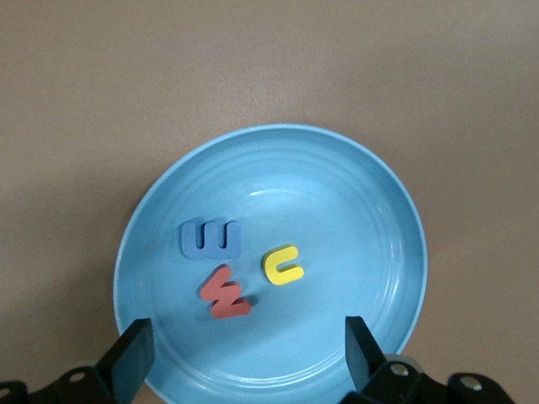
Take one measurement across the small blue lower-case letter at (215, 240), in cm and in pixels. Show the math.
Physical size ~ 3.6 cm
Opposite edges: (181, 240), (240, 240)
Apparent size = 240 - 181 = 59 px
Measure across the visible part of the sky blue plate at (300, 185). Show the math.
Physical size ~ 19.2 cm
Opposite edges: (116, 264), (426, 264)
Apparent size = 426 - 116 = 310 px
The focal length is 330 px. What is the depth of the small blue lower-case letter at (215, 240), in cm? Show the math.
Depth = focal length * physical size / apparent size = 330 * 3.6 / 59 = 20.1 cm
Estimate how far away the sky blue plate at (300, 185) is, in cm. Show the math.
Depth = focal length * physical size / apparent size = 330 * 19.2 / 310 = 20.4 cm
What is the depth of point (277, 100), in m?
0.210
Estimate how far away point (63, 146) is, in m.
0.187
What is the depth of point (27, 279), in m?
0.191
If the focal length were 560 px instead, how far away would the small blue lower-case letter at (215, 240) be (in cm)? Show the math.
Depth = focal length * physical size / apparent size = 560 * 3.6 / 59 = 34.2 cm
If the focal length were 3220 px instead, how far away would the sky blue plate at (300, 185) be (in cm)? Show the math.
Depth = focal length * physical size / apparent size = 3220 * 19.2 / 310 = 199.4 cm
